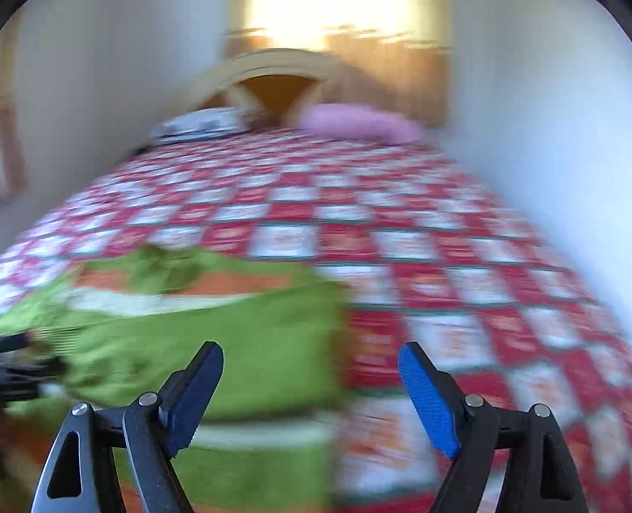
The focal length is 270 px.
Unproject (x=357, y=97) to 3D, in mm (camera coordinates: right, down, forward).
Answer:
(260, -981, 1408)

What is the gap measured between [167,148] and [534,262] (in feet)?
4.915

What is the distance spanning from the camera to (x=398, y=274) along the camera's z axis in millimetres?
332

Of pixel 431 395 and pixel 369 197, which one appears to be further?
pixel 369 197

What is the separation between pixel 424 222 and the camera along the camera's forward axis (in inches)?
18.36

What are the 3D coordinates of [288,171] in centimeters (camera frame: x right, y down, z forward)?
(-7.1, -22.5, 67.4)

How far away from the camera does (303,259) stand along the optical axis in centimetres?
34.8

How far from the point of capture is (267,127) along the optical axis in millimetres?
1469

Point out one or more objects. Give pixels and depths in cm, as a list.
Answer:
- sweater [221, 321]: 23.6 cm

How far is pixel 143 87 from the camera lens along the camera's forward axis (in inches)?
51.33

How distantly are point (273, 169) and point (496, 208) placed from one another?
622mm

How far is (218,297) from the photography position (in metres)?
0.273

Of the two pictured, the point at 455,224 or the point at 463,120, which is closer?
the point at 455,224

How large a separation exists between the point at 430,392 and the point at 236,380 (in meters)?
0.150

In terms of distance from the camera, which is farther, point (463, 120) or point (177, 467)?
point (463, 120)

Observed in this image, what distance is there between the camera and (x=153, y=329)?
22.3 centimetres

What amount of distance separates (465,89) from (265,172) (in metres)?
1.670

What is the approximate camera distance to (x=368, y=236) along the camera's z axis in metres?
0.410
